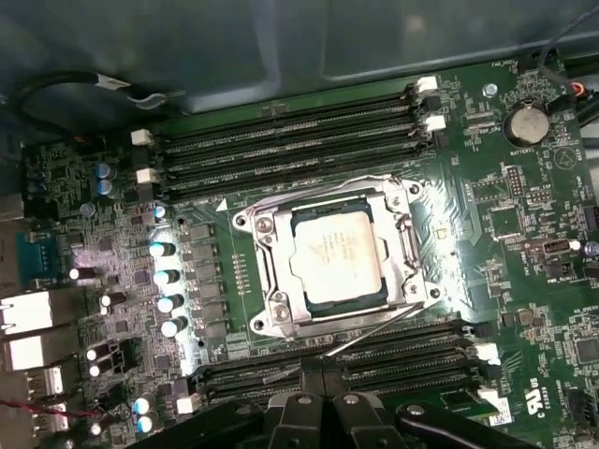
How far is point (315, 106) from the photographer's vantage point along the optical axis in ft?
0.661

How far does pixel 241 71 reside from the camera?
0.578 ft

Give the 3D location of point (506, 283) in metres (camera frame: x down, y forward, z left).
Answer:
(0.029, 0.195, -0.111)

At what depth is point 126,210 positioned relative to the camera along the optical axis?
0.658 feet

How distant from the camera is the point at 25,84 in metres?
0.144

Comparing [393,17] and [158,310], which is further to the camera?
[158,310]

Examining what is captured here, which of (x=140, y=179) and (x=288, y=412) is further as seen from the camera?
(x=140, y=179)

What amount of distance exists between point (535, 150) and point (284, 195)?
13.8cm

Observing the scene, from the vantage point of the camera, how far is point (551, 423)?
190 mm

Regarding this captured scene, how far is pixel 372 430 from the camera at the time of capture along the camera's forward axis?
91 mm

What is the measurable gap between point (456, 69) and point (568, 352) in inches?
6.39

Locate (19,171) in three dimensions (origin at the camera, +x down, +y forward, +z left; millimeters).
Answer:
(-31, 198, 150)

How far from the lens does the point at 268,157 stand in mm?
197

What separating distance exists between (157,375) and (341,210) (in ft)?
0.427

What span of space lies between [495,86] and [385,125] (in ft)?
0.211

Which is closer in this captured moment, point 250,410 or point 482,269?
point 250,410

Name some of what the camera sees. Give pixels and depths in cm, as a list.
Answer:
- cpu cover (402, 245): 19.1 cm

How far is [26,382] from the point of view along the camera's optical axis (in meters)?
0.180
